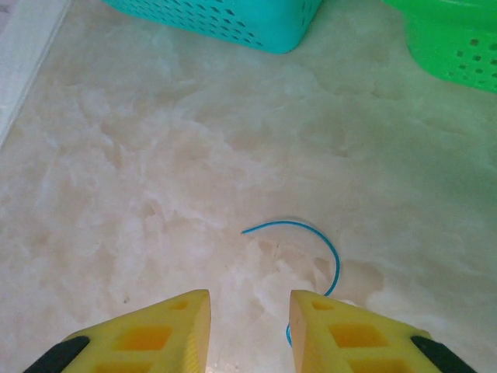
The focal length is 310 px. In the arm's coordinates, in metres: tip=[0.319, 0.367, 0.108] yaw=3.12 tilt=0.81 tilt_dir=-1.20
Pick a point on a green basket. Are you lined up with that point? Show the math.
Green basket: pixel (451, 35)
Where the gripper would land if lowered straight down: (309, 292)
Gap right in the image ≈ 0.078 m
Gap up in the image ≈ 0.107 m
Image right, in the arm's axes = (cos(yaw), sin(yaw)) = (cos(3.12), sin(3.12)) = (-1.000, 0.022)
Image up, in the arm's axes = (-sin(yaw), cos(yaw)) = (-0.022, -1.000)
Move = gap right × image right + gap up × image up = 0.078 × (-1.000, 0.022) + 0.107 × (-0.022, -1.000) = (-0.080, -0.105) m
Goal = tip + move = (0.319, 0.367) + (-0.080, -0.105) = (0.239, 0.262) m
Length of the move = √((-0.080)² + (-0.105)²) = 0.132 m
Lined up (within 0.02 m)? 0.132 ≥ 0.02, so no
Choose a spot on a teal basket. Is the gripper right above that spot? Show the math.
Teal basket: pixel (272, 26)
Where the gripper would land if lowered straight down: (309, 292)
Gap right in the image ≈ -0.004 m
Gap up in the image ≈ 0.150 m
Image right, in the arm's axes = (cos(yaw), sin(yaw)) = (cos(3.12), sin(3.12)) = (-1.000, 0.022)
Image up, in the arm's axes = (-sin(yaw), cos(yaw)) = (-0.022, -1.000)
Move = gap right × image right + gap up × image up = -0.004 × (-1.000, 0.022) + 0.150 × (-0.022, -1.000) = (0.001, -0.150) m
Goal = tip + move = (0.319, 0.367) + (0.001, -0.150) = (0.320, 0.217) m
Length of the move = √(0.001² + (-0.150)²) = 0.150 m
Lined up (within 0.02 m)? 0.150 ≥ 0.02, so no
